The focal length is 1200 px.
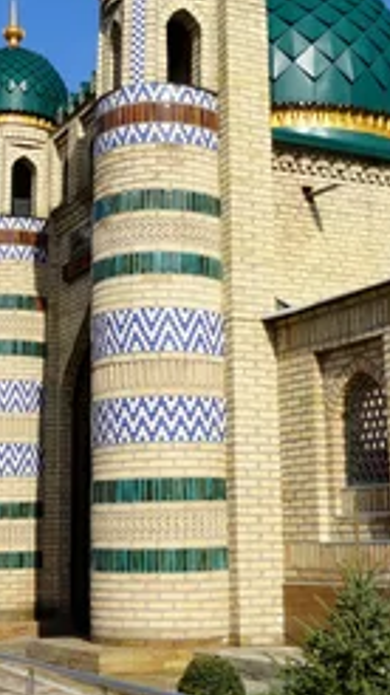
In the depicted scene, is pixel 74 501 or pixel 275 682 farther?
pixel 74 501

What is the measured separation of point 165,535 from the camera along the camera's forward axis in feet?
45.9

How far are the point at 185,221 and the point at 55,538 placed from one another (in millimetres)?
6438

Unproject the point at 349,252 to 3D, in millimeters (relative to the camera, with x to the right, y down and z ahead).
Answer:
(2108, -1304, 16357)

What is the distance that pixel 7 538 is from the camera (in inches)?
742

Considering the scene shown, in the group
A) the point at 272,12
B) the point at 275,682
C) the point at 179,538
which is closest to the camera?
the point at 275,682

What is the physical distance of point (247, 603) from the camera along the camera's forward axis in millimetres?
14039

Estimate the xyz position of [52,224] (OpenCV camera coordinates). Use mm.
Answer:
(-2371, -2049, 19776)

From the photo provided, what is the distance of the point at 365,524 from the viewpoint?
1322 cm

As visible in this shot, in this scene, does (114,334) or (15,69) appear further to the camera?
(15,69)

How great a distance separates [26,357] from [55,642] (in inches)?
227

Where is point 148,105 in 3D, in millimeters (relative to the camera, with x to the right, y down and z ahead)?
(-588, -3049, 14918)

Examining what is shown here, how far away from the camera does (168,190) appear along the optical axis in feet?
48.3

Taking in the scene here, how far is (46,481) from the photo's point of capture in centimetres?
1902

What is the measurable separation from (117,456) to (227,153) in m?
4.05

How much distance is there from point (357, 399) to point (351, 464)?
0.74m

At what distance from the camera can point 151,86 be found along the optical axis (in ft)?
49.0

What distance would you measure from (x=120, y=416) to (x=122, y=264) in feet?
6.15

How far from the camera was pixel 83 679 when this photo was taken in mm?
7841

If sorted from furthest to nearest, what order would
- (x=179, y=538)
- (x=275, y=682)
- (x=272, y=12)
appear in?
1. (x=272, y=12)
2. (x=179, y=538)
3. (x=275, y=682)

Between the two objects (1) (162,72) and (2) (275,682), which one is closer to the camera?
(2) (275,682)

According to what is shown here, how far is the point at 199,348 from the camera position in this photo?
14476 millimetres

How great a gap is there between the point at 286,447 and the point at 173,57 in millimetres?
6441
